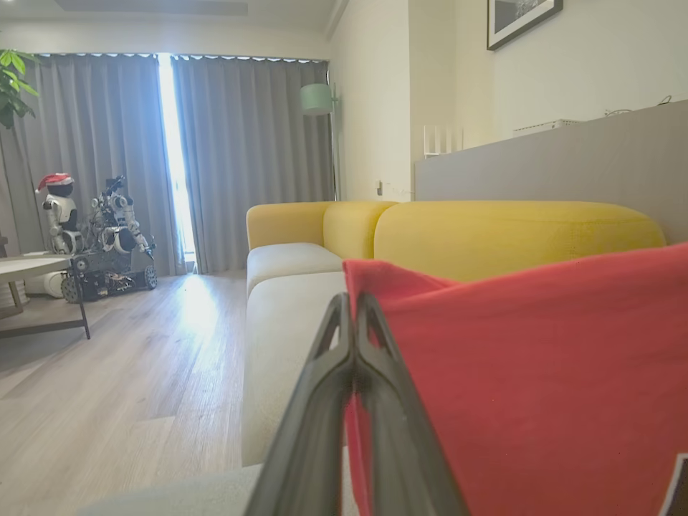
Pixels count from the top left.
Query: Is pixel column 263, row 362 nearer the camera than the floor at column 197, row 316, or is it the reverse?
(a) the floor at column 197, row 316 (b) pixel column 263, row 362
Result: b
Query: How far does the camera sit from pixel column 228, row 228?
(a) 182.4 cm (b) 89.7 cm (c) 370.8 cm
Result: c
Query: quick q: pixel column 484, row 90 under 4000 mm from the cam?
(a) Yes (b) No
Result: a
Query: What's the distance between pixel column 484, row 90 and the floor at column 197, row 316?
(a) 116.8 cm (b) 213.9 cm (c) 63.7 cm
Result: b
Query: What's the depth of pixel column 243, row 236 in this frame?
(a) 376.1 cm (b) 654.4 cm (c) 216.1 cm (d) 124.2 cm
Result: a
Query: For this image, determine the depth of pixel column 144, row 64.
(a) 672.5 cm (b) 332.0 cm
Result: b
